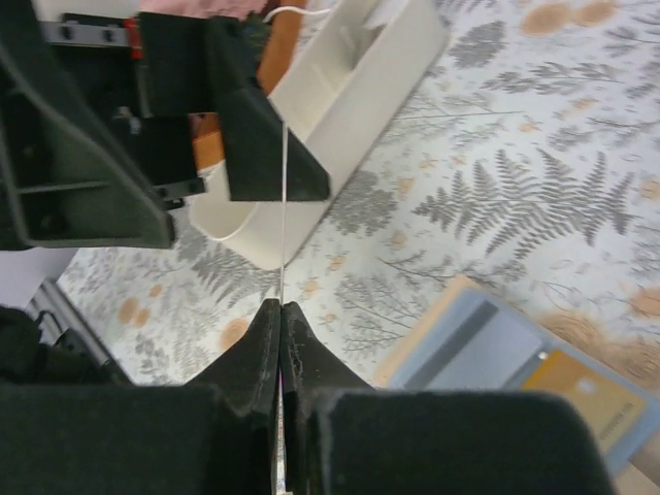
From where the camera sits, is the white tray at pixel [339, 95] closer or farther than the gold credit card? farther
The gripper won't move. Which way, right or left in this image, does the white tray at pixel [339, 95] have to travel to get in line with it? left
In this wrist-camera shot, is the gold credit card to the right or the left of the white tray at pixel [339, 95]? right
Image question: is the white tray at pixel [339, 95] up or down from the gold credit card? up
